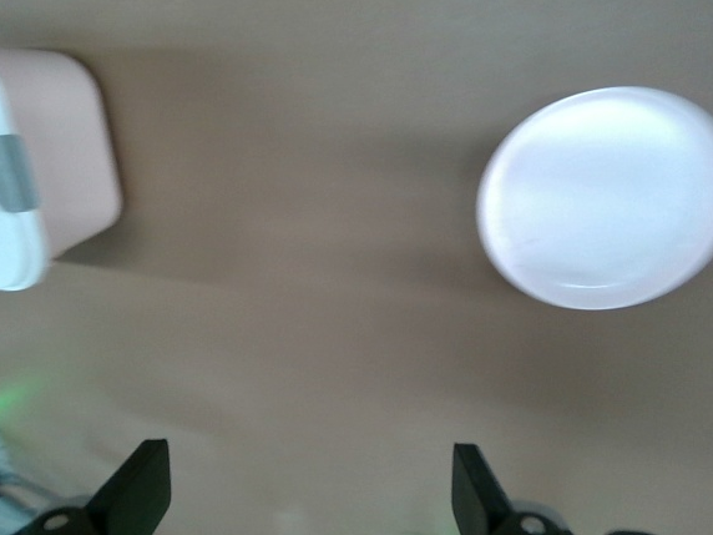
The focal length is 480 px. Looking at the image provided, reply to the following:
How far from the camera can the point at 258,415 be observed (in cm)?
63.3

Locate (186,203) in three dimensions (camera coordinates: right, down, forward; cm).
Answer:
(-19.3, -7.2, 54.4)

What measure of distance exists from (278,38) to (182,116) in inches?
5.38

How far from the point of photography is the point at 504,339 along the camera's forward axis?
0.485 m

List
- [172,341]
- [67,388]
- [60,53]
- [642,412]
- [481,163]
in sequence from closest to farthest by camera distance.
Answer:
[481,163]
[642,412]
[60,53]
[172,341]
[67,388]

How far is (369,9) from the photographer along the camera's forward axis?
1.357 ft

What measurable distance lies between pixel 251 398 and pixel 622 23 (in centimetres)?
55.3

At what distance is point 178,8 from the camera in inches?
18.28

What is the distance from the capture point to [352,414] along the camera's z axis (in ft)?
1.908

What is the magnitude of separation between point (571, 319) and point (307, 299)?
272mm

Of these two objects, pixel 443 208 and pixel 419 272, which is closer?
pixel 443 208

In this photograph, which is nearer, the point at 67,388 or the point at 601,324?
the point at 601,324

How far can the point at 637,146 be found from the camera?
38.4 centimetres

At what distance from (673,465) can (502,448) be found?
16.3 cm

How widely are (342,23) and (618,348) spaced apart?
389mm

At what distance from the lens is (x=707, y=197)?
14.88 inches

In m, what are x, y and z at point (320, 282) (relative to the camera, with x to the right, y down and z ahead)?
(-0.039, 0.017, 0.527)

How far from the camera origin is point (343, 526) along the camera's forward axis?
2.175 ft

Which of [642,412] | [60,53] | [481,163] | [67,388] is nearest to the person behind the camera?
[481,163]

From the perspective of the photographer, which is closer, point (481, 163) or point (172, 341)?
point (481, 163)

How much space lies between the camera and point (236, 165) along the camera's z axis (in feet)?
1.662

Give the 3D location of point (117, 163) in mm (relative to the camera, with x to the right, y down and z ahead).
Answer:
(-276, -120, 553)

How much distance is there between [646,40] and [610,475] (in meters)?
0.415
